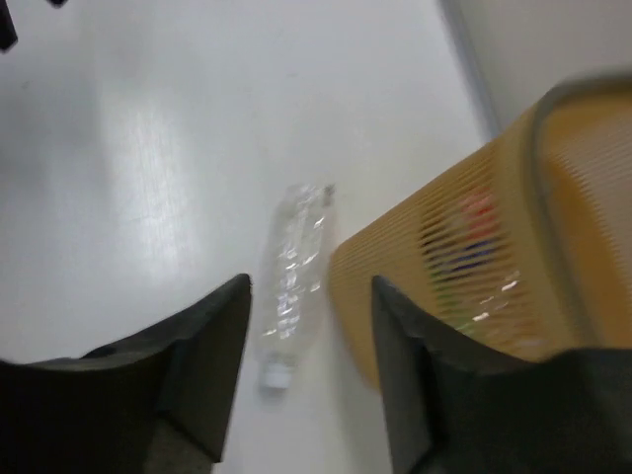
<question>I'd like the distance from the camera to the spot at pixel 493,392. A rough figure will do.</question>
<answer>About 2 inches from the camera.</answer>
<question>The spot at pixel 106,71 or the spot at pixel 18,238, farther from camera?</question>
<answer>I'd go with the spot at pixel 106,71.</answer>
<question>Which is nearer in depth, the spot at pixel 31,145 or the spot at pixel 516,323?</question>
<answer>The spot at pixel 516,323.</answer>
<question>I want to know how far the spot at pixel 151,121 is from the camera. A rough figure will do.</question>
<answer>17 inches.</answer>
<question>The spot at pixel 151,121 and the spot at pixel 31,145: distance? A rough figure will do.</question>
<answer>I'd say 4 inches.</answer>
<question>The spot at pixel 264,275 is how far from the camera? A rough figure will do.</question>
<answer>17 inches, roughly.</answer>
